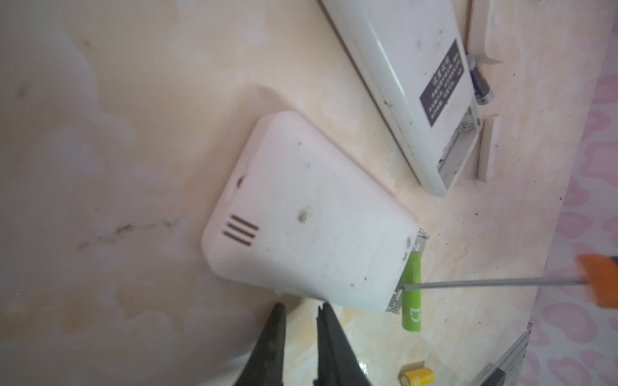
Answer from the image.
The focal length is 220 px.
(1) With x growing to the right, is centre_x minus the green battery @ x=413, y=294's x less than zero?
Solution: yes
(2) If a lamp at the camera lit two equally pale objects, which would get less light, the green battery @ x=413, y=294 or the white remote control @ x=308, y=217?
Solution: the green battery
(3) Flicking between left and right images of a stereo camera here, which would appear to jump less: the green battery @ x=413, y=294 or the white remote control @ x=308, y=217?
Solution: the green battery
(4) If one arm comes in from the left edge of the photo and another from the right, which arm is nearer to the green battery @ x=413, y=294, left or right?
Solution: right
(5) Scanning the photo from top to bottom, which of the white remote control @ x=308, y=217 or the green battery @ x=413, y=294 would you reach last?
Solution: the green battery
